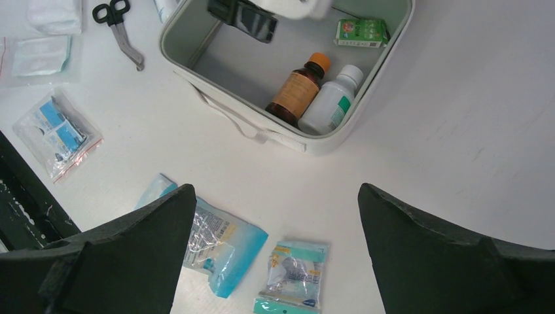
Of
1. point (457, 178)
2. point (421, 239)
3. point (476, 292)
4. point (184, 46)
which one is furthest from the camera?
point (184, 46)

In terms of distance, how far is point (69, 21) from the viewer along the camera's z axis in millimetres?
452

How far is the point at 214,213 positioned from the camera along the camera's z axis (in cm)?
36.1

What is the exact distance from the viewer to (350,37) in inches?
14.83

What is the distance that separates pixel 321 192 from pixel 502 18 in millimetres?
354

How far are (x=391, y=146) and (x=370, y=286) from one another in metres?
0.18

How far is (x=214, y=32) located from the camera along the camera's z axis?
415 millimetres

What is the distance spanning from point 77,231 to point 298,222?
308 mm

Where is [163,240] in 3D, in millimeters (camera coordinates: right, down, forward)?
(-44, 32, 107)

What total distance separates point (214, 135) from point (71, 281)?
0.34 m

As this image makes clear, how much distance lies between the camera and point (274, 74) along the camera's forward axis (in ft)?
1.30

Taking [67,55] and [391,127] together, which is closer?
[391,127]

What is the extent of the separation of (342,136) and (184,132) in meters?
0.22

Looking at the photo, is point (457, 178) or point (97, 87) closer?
point (457, 178)

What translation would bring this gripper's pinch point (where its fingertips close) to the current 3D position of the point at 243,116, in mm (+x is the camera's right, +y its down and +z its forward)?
(-41, -65, 185)

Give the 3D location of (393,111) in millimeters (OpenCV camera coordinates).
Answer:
(152, -61, 377)

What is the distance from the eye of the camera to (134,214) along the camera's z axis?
10.1 cm

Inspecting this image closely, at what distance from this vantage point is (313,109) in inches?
13.43

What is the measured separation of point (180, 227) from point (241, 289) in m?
0.26

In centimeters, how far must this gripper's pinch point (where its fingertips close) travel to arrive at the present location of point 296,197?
22.0

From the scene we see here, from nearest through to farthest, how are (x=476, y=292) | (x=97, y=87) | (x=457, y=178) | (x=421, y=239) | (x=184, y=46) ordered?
(x=476, y=292), (x=421, y=239), (x=457, y=178), (x=184, y=46), (x=97, y=87)

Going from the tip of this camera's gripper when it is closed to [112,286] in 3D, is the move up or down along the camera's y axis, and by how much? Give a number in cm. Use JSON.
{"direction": "down", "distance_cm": 1.7}

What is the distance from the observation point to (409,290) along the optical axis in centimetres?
9.2

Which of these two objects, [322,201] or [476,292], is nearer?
[476,292]

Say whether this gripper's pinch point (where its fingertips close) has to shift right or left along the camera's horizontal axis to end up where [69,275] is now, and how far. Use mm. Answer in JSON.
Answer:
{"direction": "left", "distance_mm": 43}

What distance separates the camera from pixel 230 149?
0.39 meters

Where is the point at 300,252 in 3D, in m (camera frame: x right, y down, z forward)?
(0.025, 0.115, 0.339)
